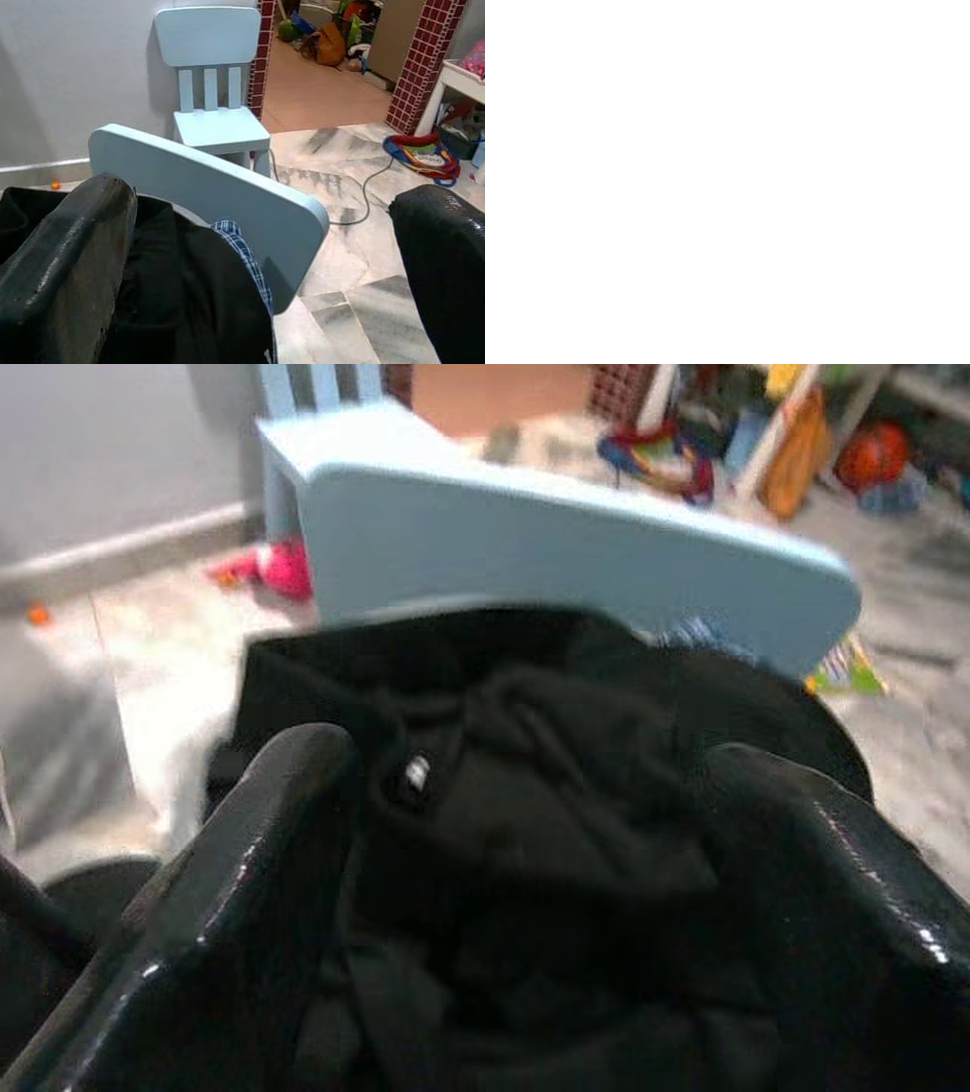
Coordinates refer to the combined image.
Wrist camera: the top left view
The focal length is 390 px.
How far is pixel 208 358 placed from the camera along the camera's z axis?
0.326 meters

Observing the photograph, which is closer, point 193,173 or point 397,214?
point 397,214

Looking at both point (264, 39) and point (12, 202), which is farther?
point (264, 39)

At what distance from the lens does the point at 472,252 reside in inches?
2.89

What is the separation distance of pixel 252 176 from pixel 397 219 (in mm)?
369

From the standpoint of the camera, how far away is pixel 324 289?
121.5cm

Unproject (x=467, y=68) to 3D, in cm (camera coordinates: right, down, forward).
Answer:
(98.5, -49.6, 175.9)

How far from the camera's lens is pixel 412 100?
1.986 meters

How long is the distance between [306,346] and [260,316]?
77.5cm

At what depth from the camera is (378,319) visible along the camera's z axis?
1145 millimetres

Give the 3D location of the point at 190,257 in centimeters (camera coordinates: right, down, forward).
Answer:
(-5.2, 7.5, 39.2)

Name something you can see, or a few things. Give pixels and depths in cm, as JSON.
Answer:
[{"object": "checked blue fabric", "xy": [246, 258], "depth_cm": 42.0}]

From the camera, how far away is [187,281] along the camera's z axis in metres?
0.373

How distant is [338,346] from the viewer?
106.7 centimetres

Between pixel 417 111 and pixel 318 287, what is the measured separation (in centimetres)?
120.4

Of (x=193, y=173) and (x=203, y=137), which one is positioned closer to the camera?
(x=193, y=173)

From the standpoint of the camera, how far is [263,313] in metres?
0.375

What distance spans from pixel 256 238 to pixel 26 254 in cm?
42.8
